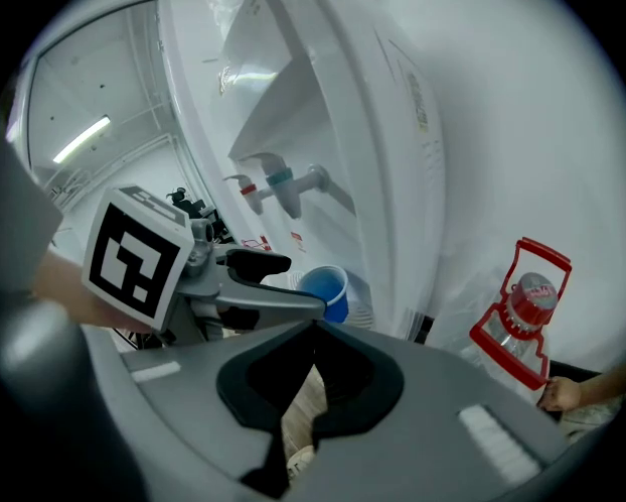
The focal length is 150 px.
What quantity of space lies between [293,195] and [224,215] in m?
0.686

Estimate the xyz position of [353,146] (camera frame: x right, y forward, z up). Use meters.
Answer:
(0.024, 0.076, 0.061)

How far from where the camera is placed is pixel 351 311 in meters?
0.228

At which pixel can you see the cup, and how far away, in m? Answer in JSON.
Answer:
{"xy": [326, 289], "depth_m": 0.235}

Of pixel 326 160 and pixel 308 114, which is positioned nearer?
pixel 308 114

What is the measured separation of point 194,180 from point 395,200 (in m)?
4.101

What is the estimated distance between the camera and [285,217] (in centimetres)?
27.2

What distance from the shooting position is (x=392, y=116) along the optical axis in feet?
0.228

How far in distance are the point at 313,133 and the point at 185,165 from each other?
428.1 cm

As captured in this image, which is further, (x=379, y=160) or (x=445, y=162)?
(x=445, y=162)

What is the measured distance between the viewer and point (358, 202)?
0.329 ft

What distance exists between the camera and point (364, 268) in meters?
0.182

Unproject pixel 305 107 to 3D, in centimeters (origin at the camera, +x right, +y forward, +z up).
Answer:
(-0.7, 9.6, 11.7)

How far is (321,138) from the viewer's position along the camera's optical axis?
0.116 meters

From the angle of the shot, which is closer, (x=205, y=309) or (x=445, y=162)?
(x=205, y=309)

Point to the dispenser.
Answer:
[524,304]

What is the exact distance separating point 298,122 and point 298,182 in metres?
0.058

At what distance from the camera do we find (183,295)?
0.078m

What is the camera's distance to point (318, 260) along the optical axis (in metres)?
0.269
